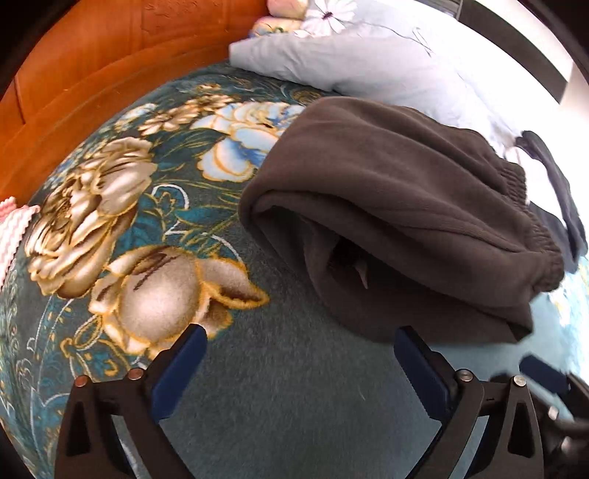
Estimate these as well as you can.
Quick sanity check: pixel (372, 289) more than 20 cm out from the camera? Yes or no?
No
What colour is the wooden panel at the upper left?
The wooden panel is reddish-orange brown.
Estimate how far from the lens the teal floral blanket near (287, 398) is. (Unit: cm) Tell me briefly.
Estimated at 10.9 cm.
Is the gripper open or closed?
It is open.
How far does the dark brown fleece garment near (401, 206) lie from the point of view of this shot (cm)? Tell me briefly.
Roughly 7.5 cm from the viewpoint.
From where this photo was taken, how far away is pixel (451, 233) (cm)? Tell me briefly.
7.3 cm.
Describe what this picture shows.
A robot gripper is in front of a bed with a flower-patterned cover, on which a bundled piece of dark clothing lies near a pale pillow.
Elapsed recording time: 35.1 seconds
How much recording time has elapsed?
The elapsed recording time is 35.1 seconds.
